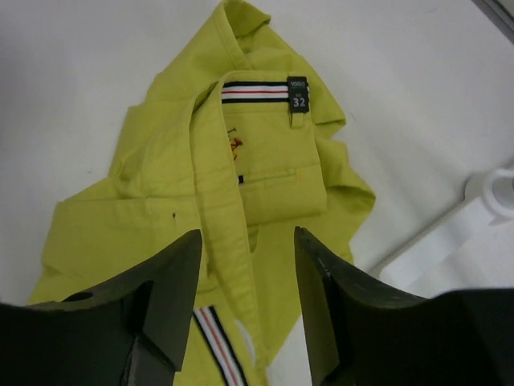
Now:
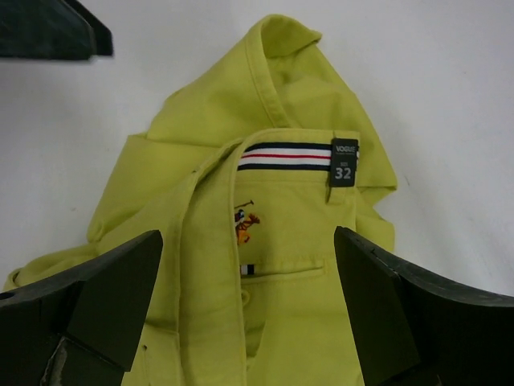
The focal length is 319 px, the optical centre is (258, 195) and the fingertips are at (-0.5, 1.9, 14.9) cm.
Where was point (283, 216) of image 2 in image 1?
[260, 139]
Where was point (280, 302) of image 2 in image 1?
[268, 203]
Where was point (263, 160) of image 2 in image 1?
[238, 95]
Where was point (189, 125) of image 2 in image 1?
[178, 85]
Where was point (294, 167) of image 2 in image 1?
[262, 100]
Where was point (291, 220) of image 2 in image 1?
[266, 142]
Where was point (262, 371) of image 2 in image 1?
[262, 259]
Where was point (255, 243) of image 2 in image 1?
[242, 159]
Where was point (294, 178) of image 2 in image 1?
[263, 109]
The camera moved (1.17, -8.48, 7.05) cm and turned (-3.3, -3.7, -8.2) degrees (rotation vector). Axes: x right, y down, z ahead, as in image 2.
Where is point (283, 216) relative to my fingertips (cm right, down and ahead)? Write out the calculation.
Match in image 1: (260, 139)
Lens distortion: small
With the camera's turn undone = (260, 139) rotated by (3.3, 3.7, 8.2) degrees = (290, 122)
Shift in y = 122 - 216 = -94 px
Pixels from centre = 122 - 195 = -73 px
Depth = (focal length * move down - pixels from centre * move ahead) / shift = (319 * (-8.48) - (-73) * 7.05) / (-94) = (-2705.12 - (-514.65)) / (-94) = -2190.47 / (-94) = 23.3 cm
Right of the camera = (x - centre x) * depth / focal length = (283 - 258) * 23.3 / 319 = 1.8 cm
Down from the camera = (y - centre y) * depth / focal length = (216 - 195) * 23.3 / 319 = 1.5 cm
Offset = (right, down, depth) - fingertips = (1.8, 1.5, 23.3) - (-0.5, 1.9, 14.9) = (2.3, -0.4, 8.4) cm
Between the fingers? no
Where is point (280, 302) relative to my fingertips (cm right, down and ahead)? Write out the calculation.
Match in image 1: (268, 203)
Lens distortion: small
With the camera's turn undone = (268, 203) rotated by (3.3, 3.7, 8.2) degrees = (289, 188)
Shift in y = 188 - 302 = -114 px
Pixels from centre = 188 - 195 = -7 px
Depth = (focal length * move down - pixels from centre * move ahead) / shift = (319 * (-8.48) - (-7) * 7.05) / (-114) = (-2705.12 - (-49.35)) / (-114) = -2655.77 / (-114) = 23.3 cm
Right of the camera = (x - centre x) * depth / focal length = (280 - 258) * 23.3 / 319 = 1.6 cm
Down from the camera = (y - centre y) * depth / focal length = (302 - 195) * 23.3 / 319 = 7.8 cm
Offset = (right, down, depth) - fingertips = (1.6, 7.8, 23.3) - (-0.5, 1.9, 14.9) = (2.1, 5.9, 8.4) cm
Between the fingers? no
